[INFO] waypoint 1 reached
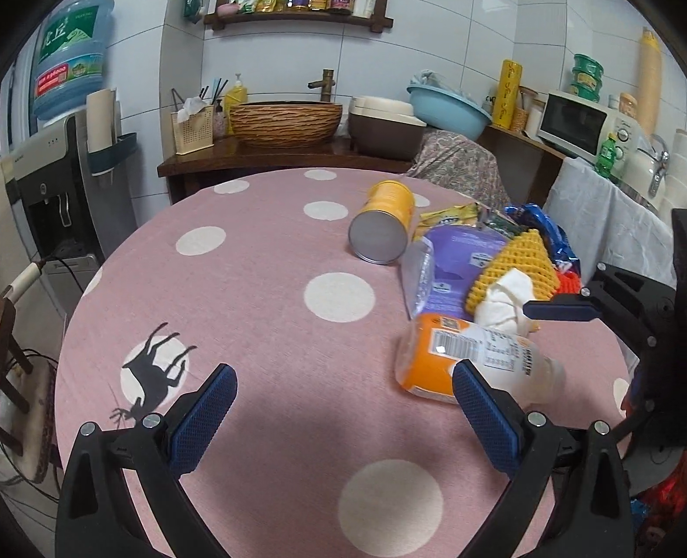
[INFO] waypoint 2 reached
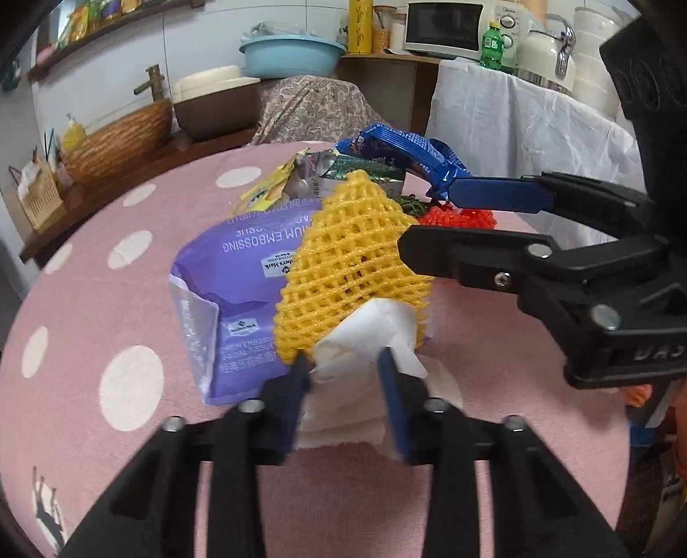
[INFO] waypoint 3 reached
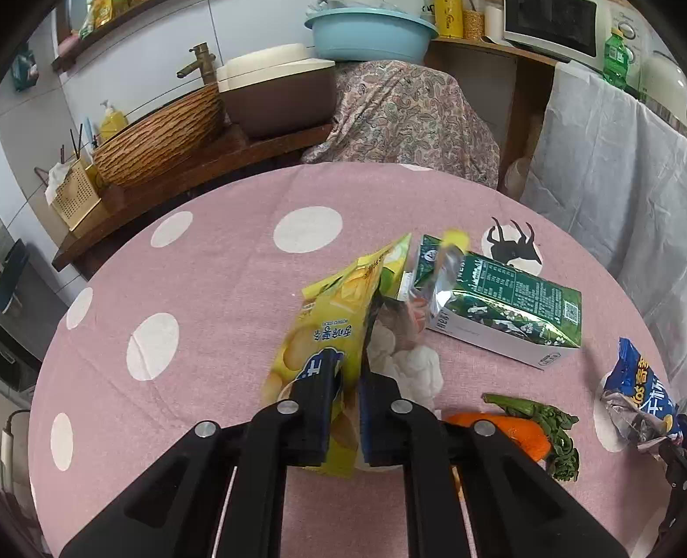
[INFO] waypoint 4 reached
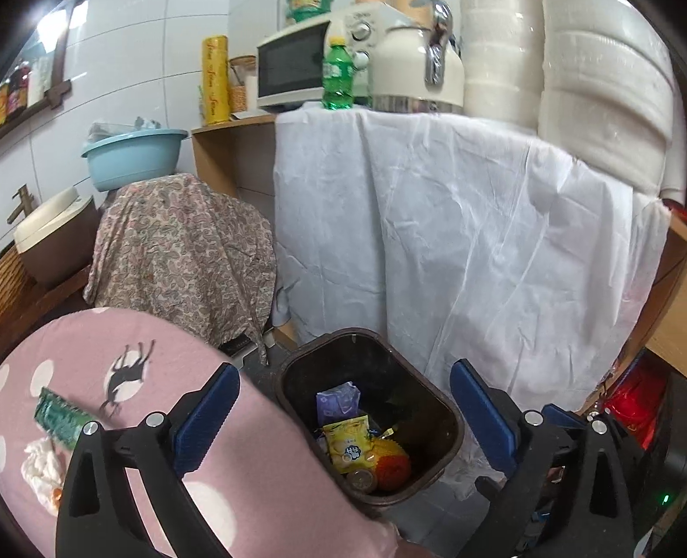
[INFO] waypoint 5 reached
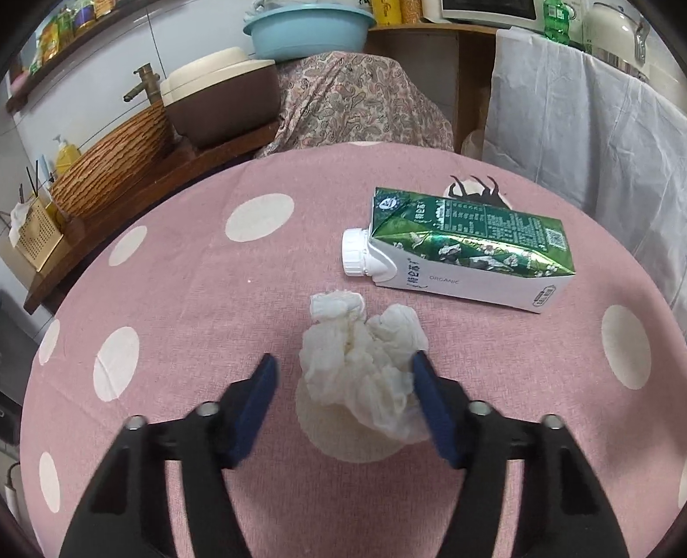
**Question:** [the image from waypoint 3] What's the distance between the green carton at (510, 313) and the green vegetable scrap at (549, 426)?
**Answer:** In the real scene, the green carton at (510, 313) and the green vegetable scrap at (549, 426) are separated by 0.079 m, point to point.

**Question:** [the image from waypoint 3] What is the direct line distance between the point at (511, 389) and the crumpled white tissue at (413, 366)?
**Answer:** The direct distance between the point at (511, 389) and the crumpled white tissue at (413, 366) works out to 0.077 m.

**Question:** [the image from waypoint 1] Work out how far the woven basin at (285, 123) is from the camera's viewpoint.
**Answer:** The distance between the lens and the woven basin at (285, 123) is 0.659 m.

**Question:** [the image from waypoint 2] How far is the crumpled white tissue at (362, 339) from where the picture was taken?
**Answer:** The distance between the camera and the crumpled white tissue at (362, 339) comes out to 0.117 m.

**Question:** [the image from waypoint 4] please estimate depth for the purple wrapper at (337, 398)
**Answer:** The camera depth at the purple wrapper at (337, 398) is 0.533 m.

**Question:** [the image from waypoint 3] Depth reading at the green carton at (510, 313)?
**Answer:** By my estimate, the green carton at (510, 313) is 0.128 m from the camera.

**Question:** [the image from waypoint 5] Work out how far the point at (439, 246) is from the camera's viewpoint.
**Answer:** In camera coordinates, the point at (439, 246) has a depth of 0.124 m.

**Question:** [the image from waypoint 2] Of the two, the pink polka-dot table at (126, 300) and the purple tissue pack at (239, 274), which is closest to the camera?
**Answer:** Looking at the pink polka-dot table at (126, 300) and the purple tissue pack at (239, 274), the camera sits closer to the purple tissue pack.

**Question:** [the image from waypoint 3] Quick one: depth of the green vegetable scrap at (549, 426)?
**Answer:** The green vegetable scrap at (549, 426) is at a depth of 0.107 m.

